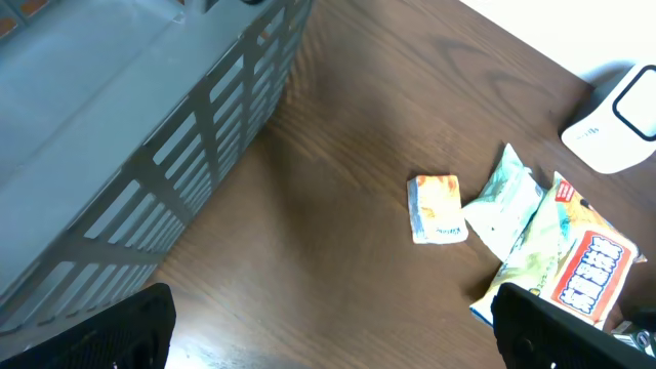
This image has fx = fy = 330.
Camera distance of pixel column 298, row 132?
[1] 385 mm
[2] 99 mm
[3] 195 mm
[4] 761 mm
[1]
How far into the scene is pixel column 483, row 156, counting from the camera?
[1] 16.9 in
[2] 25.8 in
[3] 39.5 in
[1]
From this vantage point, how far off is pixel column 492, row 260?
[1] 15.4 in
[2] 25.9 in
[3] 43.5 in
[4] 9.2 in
[1]
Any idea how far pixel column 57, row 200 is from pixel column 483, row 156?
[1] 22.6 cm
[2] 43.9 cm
[2]
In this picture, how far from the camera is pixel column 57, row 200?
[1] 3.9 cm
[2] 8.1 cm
[2]
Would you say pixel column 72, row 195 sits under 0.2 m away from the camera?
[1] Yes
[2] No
[1]
